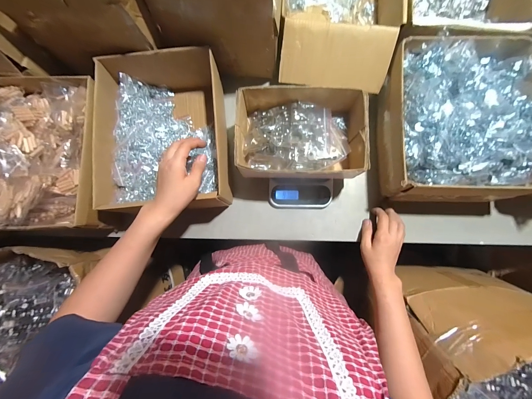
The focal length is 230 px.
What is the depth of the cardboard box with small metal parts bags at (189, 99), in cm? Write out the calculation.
Edges: (189, 47), (189, 208)
Physical size ≈ 35.1 cm
Size in the image = 208 - 47 = 161 px
Distance = focal length * physical size / size in the image = 230 * 35.1 / 161 = 50.1 cm
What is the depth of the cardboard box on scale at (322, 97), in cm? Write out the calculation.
Edges: (234, 132), (369, 132)
Physical size ≈ 28.6 cm
Size in the image = 369 - 234 = 135 px
Distance = focal length * physical size / size in the image = 230 * 28.6 / 135 = 48.7 cm
